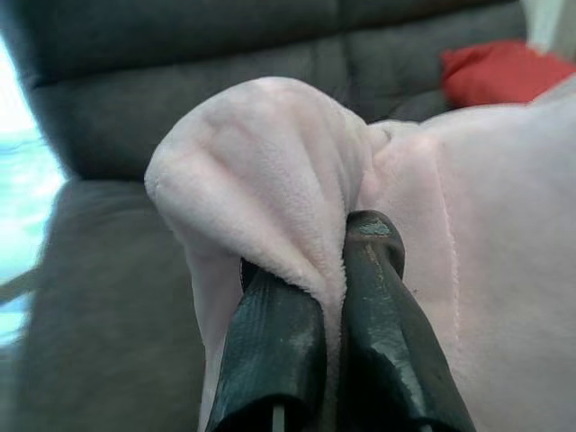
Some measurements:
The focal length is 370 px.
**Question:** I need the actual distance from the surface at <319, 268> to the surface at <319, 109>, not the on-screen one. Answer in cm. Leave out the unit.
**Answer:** 3.8

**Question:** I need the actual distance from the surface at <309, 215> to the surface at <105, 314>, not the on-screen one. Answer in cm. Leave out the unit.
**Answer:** 38.8

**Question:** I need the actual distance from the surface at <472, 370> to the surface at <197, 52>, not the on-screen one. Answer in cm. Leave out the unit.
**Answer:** 85.3

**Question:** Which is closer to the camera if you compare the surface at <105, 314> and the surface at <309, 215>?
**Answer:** surface at <309, 215>

